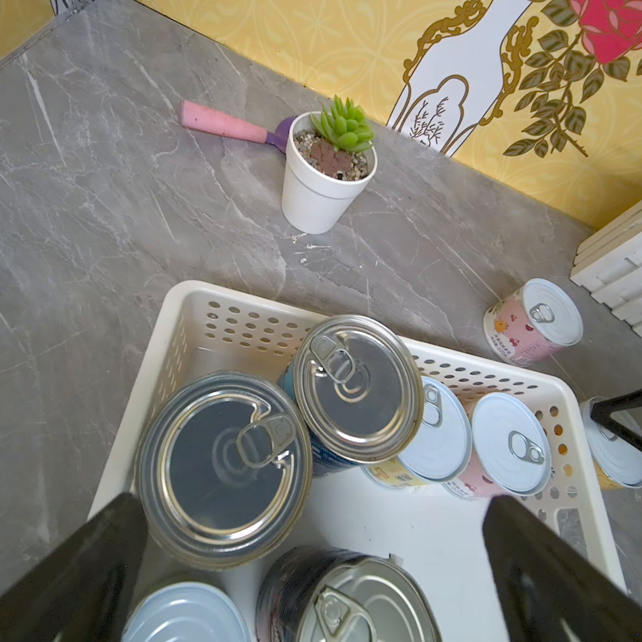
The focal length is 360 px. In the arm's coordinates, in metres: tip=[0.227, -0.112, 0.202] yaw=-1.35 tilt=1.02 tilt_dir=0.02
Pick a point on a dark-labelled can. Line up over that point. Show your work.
Dark-labelled can: at (332, 594)
Going straight down, the gripper lands at: (251, 520)
Offset right in the picture ≈ 0.041 m
Offset up in the picture ≈ -0.029 m
Picture right, in the arm's axes = (cos(yaw), sin(yaw)) = (cos(-1.35), sin(-1.35)) = (0.219, -0.976)
Picture up, in the arm's axes = (-sin(yaw), cos(yaw)) = (0.976, 0.219)
Move = offset right * picture right + offset up * picture up = 0.041 * (0.219, -0.976) + (-0.029) * (0.976, 0.219) = (-0.019, -0.046) m
New position = tip + move = (0.227, -0.112) + (-0.019, -0.046) = (0.208, -0.158) m
Length of the move = sqrt((-0.019)^2 + (-0.046)^2) = 0.050 m
Lined up already (within 0.02 m)? 0.050 >= 0.02, so no
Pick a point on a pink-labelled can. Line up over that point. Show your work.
Pink-labelled can: at (532, 324)
Going straight down, the gripper lands at: (251, 520)
Offset right in the picture ≈ 0.286 m
Offset up in the picture ≈ 0.166 m
Picture right, in the arm's axes = (cos(yaw), sin(yaw)) = (cos(-1.35), sin(-1.35)) = (0.219, -0.976)
Picture up, in the arm's axes = (-sin(yaw), cos(yaw)) = (0.976, 0.219)
Move = offset right * picture right + offset up * picture up = 0.286 * (0.219, -0.976) + 0.166 * (0.976, 0.219) = (0.225, -0.243) m
New position = tip + move = (0.227, -0.112) + (0.225, -0.243) = (0.452, -0.355) m
Length of the move = sqrt(0.225^2 + (-0.243)^2) = 0.331 m
Lined up already (within 0.02 m)? 0.331 >= 0.02, so no
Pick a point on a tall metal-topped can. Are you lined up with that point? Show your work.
Tall metal-topped can: at (350, 377)
Going straight down, the gripper lands at: (251, 520)
Offset right in the picture ≈ 0.055 m
Offset up in the picture ≈ 0.072 m
Picture right, in the arm's axes = (cos(yaw), sin(yaw)) = (cos(-1.35), sin(-1.35)) = (0.219, -0.976)
Picture up, in the arm's axes = (-sin(yaw), cos(yaw)) = (0.976, 0.219)
Move = offset right * picture right + offset up * picture up = 0.055 * (0.219, -0.976) + 0.072 * (0.976, 0.219) = (0.082, -0.038) m
New position = tip + move = (0.227, -0.112) + (0.082, -0.038) = (0.309, -0.150) m
Length of the move = sqrt(0.082^2 + (-0.038)^2) = 0.090 m
Lined up (within 0.02 m)? 0.090 >= 0.02, so no
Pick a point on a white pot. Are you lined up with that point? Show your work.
White pot: at (318, 197)
Going straight down, the gripper lands at: (251, 520)
Offset right in the picture ≈ 0.054 m
Offset up in the picture ≈ 0.260 m
Picture right, in the arm's axes = (cos(yaw), sin(yaw)) = (cos(-1.35), sin(-1.35)) = (0.219, -0.976)
Picture up, in the arm's axes = (-sin(yaw), cos(yaw)) = (0.976, 0.219)
Move = offset right * picture right + offset up * picture up = 0.054 * (0.219, -0.976) + 0.260 * (0.976, 0.219) = (0.266, 0.004) m
New position = tip + move = (0.227, -0.112) + (0.266, 0.004) = (0.493, -0.108) m
Length of the move = sqrt(0.266^2 + 0.004^2) = 0.266 m
Lined up (within 0.02 m)? 0.266 >= 0.02, so no
